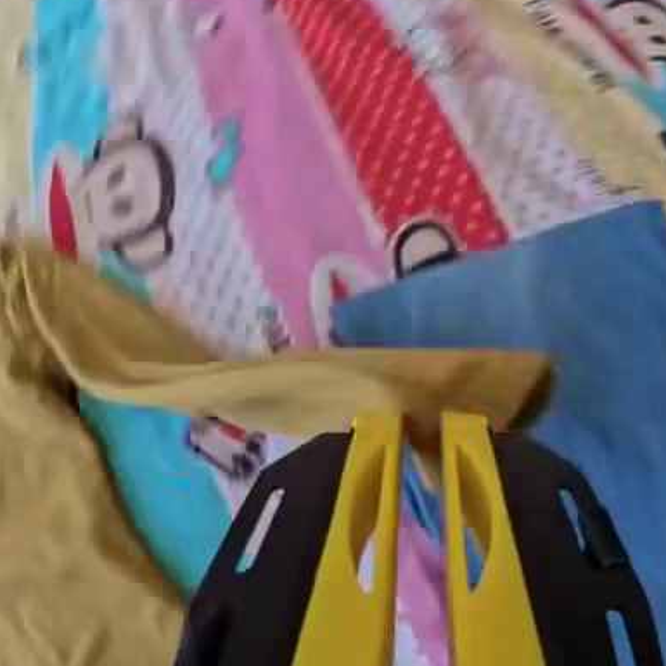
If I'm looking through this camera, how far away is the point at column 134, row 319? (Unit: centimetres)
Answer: 48.4 centimetres
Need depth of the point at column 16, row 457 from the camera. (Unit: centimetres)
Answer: 49.6 centimetres
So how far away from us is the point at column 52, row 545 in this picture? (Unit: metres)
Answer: 0.467 metres
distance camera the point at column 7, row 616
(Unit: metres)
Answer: 0.454 metres
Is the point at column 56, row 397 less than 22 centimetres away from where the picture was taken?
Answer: nope
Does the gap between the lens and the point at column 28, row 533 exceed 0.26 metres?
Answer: yep
